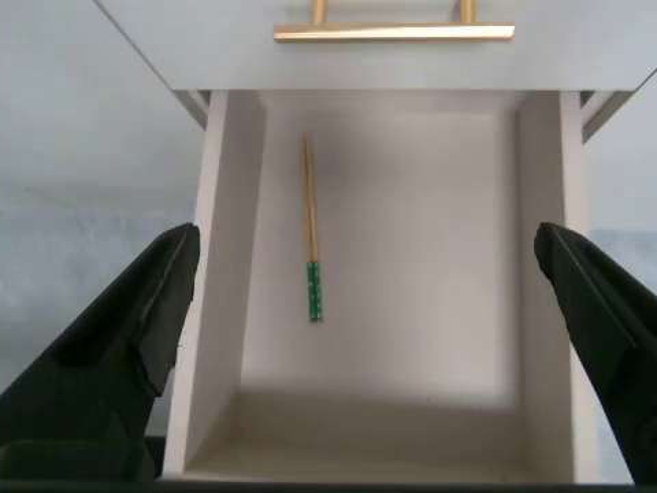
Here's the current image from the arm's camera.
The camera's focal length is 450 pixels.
range to the spot at pixel (597, 149): 46.1 centimeters.
farthest of the spot at pixel (3, 345) and the chopsticks at pixel (310, 233): The spot at pixel (3, 345).
the pulled-out drawer at pixel (219, 247) distance from viewpoint: 46.0 centimeters.
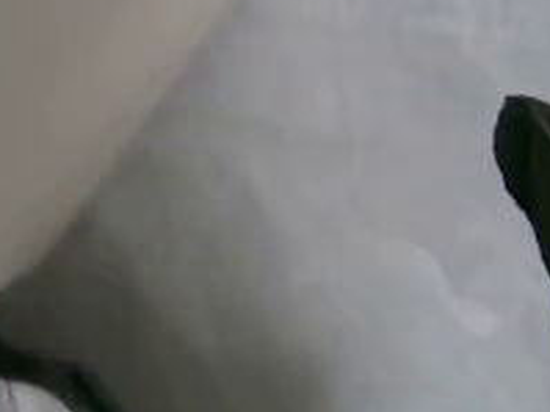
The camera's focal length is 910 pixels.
range to the spot at pixel (543, 324): 75.9 centimeters.
the spot at pixel (449, 37) distance from viewpoint: 74.8 centimeters.
